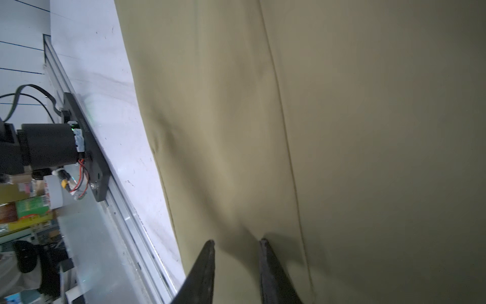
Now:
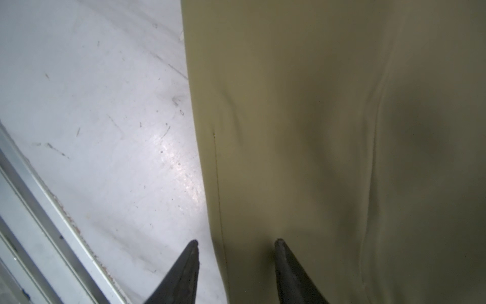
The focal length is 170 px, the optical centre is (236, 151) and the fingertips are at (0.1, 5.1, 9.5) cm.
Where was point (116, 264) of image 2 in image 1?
[162, 253]
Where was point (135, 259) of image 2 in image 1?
[168, 251]
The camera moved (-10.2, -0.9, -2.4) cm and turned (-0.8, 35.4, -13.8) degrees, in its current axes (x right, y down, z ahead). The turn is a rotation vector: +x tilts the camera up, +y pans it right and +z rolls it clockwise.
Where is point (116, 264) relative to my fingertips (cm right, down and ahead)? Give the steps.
Match in image 1: (162, 253)
Lens distortion: small
Without the rotation = (162, 253) rotated by (0.8, -35.4, 13.8) degrees = (-101, 280)
Parallax in x = -101 − 116 = -217 px
Pixels from centre = -101 − 236 = -337 px
Depth = (focal length × move right − pixels from centre × move ahead) / parallax = (170 × (-10.2) − (-337) × (-2.4)) / (-217) = (-1734 − 808.8) / (-217) = -2542.8 / (-217) = 11.7 cm
Right of the camera ≈ -8.3 cm
Down from the camera ≈ 7.2 cm
Offset = (right, down, depth) − fingertips = (-8.3, 7.2, 11.7) − (0.1, 5.1, 9.5) = (-8.4, 2.1, 2.2) cm
If I closed now, would that point be between the fingertips? no
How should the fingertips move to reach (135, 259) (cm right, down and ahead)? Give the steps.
Match in image 1: (168, 251)
Lens distortion: small
Without the rotation = (168, 251) rotated by (0.8, -35.4, 13.8) degrees = (-79, 274)
Parallax in x = -79 − 135 = -214 px
Pixels from centre = -79 − 236 = -315 px
Depth = (focal length × move right − pixels from centre × move ahead) / parallax = (170 × (-10.2) − (-315) × (-2.4)) / (-214) = (-1734 − 756) / (-214) = -2490 / (-214) = 11.6 cm
Right of the camera ≈ -6.9 cm
Down from the camera ≈ 6.9 cm
Offset = (right, down, depth) − fingertips = (-6.9, 6.9, 11.6) − (0.1, 5.1, 9.5) = (-7.0, 1.8, 2.1) cm
If I closed now, would that point be between the fingertips? no
